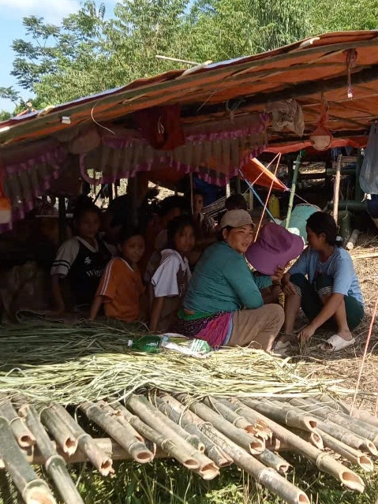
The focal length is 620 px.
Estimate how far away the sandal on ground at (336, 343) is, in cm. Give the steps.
Edge pixels: (321, 348), (353, 337)
Physical span ≈ 27.2 cm
Apparent span = √((353 - 321)² + (348 - 337)²) = 34 px
Distance = focal length × physical span / apparent span = 620 × 27.2 / 34 = 496.0 cm
